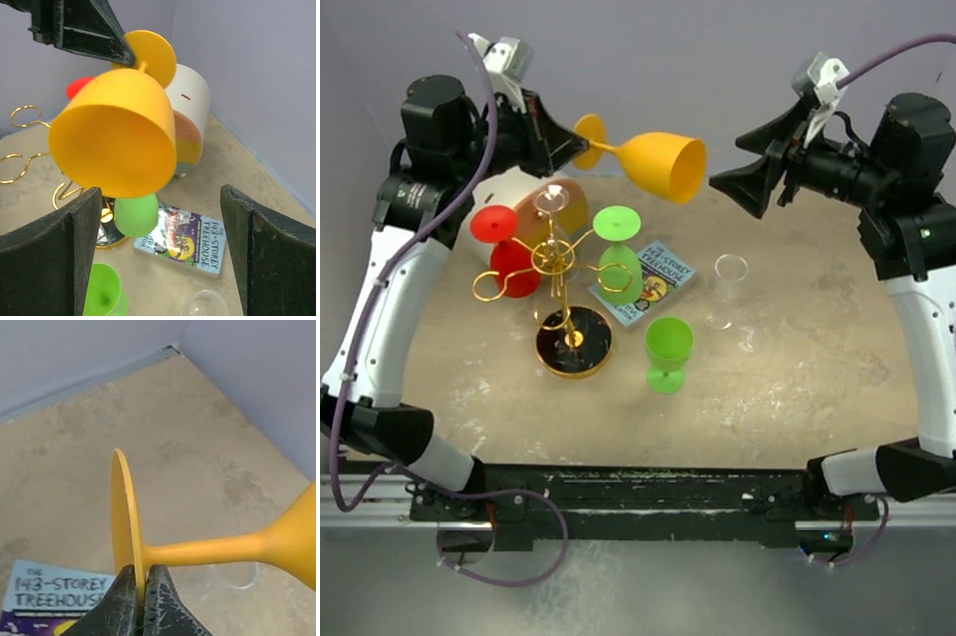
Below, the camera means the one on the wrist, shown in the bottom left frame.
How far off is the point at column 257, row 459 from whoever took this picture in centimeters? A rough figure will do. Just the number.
86
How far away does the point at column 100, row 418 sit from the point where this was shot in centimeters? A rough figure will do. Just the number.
78
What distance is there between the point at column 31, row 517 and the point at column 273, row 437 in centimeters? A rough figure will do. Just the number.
51
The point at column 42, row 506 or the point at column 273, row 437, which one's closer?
point at column 42, row 506
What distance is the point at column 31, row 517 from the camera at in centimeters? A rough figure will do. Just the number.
64
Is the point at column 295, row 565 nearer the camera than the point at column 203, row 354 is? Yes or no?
yes
